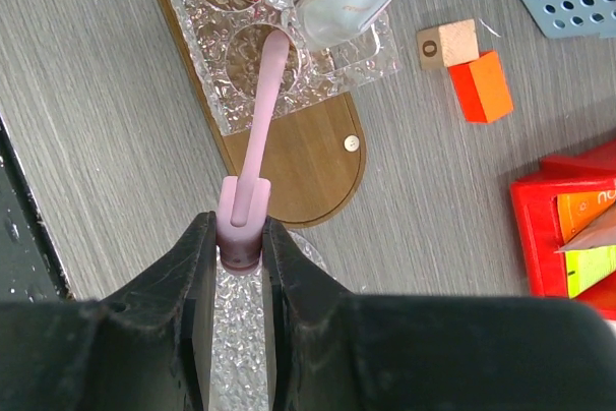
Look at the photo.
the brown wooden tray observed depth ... 0.315 m
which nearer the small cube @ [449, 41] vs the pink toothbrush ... the pink toothbrush
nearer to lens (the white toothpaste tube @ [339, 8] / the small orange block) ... the white toothpaste tube
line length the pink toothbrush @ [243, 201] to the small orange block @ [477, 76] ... 0.274 m
